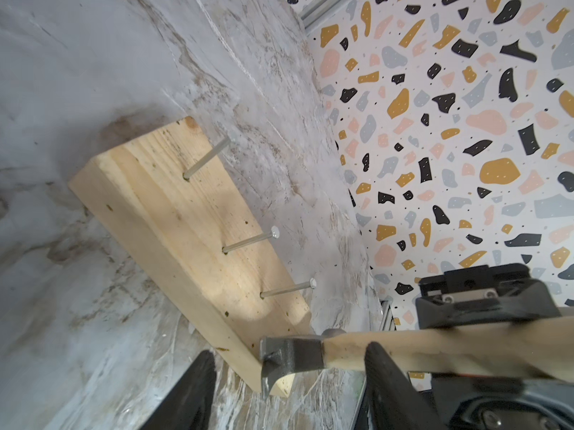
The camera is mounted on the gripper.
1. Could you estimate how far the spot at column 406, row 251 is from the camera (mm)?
631
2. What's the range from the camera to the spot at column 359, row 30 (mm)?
597
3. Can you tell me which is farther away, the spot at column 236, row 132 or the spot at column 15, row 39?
spot at column 236, row 132
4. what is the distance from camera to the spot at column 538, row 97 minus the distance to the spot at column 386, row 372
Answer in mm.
413
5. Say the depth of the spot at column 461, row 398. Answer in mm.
120
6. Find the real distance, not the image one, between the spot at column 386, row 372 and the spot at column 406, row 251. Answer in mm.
625
